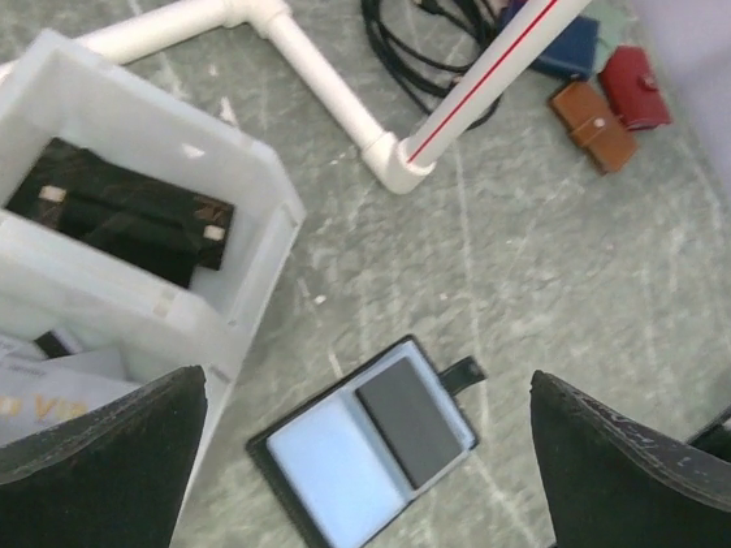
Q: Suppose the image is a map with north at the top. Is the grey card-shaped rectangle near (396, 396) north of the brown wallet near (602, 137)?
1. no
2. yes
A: 1
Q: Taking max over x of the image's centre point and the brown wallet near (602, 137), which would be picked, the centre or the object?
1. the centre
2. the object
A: 2
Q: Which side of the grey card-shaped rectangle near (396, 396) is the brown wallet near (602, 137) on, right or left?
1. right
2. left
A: 1
